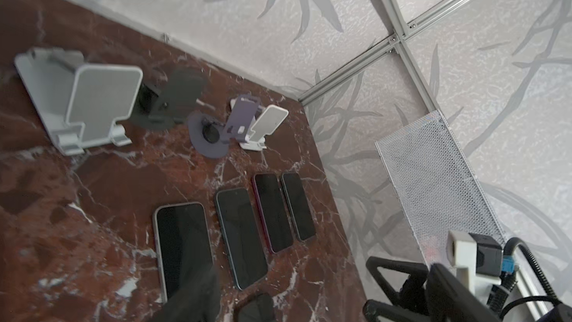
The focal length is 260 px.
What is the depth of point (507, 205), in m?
0.636
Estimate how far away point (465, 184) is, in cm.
61.6
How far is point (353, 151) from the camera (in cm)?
84.1
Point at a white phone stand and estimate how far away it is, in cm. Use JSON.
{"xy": [83, 96], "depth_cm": 26.7}
